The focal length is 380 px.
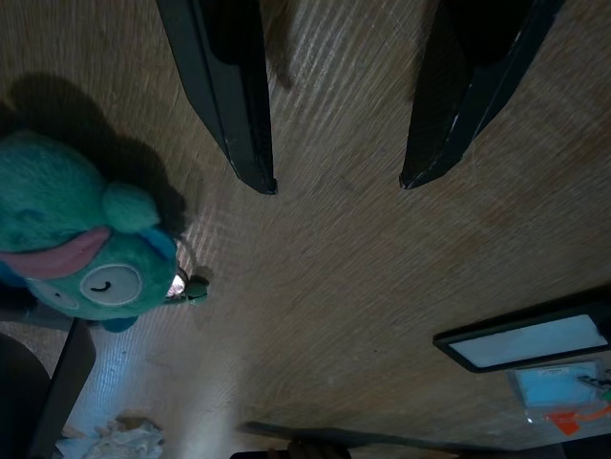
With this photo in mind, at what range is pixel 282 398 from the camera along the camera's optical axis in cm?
38.9

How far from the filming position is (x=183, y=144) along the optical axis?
149mm

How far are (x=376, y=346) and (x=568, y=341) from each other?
0.12 metres

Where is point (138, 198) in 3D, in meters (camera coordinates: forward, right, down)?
(0.149, -0.064, -0.016)

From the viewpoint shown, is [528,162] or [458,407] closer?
[528,162]

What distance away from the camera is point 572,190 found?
155mm

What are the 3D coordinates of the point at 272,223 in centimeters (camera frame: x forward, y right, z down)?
(18.3, -1.5, -0.7)

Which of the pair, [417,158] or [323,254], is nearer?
[417,158]

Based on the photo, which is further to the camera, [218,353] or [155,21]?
[218,353]

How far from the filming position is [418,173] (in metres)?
0.10

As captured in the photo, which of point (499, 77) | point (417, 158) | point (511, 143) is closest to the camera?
point (499, 77)

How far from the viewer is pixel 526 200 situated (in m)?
0.16

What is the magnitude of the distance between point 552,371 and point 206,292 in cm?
26.6

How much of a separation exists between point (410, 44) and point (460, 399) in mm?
340

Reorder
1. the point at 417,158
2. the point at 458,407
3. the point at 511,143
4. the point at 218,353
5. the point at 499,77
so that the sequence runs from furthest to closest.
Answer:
the point at 458,407 → the point at 218,353 → the point at 511,143 → the point at 417,158 → the point at 499,77

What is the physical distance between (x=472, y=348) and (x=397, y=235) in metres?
0.13

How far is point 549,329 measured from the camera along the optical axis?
0.758ft

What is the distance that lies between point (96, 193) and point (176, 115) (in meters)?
0.04

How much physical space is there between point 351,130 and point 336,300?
12.2cm

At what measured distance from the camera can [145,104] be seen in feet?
0.45

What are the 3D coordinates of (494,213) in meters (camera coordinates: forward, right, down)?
(0.168, 0.084, -0.011)

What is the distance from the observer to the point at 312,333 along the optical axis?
27.0cm

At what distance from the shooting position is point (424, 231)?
7.08 inches
